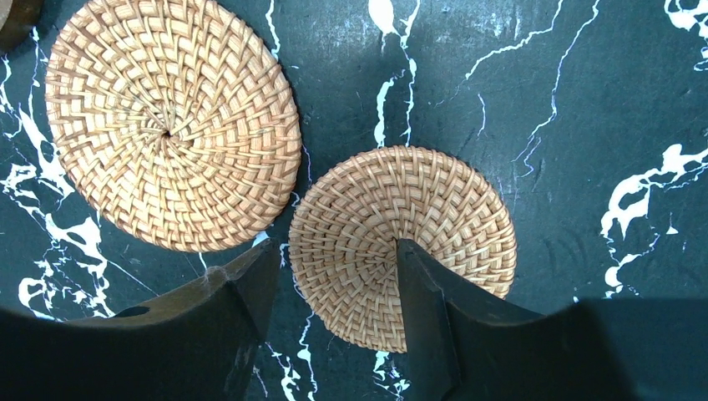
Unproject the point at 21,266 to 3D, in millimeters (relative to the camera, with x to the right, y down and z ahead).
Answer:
(-172, 32, 185)

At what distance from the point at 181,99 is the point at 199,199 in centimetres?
4.1

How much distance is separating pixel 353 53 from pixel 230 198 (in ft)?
0.255

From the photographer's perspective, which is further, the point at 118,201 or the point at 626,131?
the point at 118,201

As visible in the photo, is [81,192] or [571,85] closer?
[571,85]

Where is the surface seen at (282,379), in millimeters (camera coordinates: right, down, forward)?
(-39, 95, 195)

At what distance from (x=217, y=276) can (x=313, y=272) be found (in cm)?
6.2

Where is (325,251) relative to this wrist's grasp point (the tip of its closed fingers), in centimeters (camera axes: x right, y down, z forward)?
(-0.5, 0.2, 0.6)

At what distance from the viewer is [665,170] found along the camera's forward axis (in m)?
0.138

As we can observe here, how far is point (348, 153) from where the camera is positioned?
0.148m

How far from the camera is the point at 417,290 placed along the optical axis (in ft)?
0.341

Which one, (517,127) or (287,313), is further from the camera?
(287,313)

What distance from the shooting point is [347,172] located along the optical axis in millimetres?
142

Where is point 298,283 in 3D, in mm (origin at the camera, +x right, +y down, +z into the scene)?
(-25, 35, 161)

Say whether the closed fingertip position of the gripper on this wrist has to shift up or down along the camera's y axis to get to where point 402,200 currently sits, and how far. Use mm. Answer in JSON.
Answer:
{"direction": "up", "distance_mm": 19}

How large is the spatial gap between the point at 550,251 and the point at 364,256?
3.15 inches

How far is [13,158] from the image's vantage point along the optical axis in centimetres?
16.3

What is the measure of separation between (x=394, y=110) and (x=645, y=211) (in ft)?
0.360

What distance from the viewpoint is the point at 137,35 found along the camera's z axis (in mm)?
134

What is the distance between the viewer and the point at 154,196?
0.518ft

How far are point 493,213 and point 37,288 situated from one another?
23.0 cm

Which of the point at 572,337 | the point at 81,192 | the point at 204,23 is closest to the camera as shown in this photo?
the point at 572,337

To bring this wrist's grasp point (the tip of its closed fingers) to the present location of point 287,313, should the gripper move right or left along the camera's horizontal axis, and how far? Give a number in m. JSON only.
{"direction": "left", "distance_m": 0.025}

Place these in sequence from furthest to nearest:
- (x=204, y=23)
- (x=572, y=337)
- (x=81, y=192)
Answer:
1. (x=81, y=192)
2. (x=204, y=23)
3. (x=572, y=337)

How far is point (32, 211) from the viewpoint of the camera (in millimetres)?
173

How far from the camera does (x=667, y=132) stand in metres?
0.134

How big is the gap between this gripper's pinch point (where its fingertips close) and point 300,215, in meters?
0.019
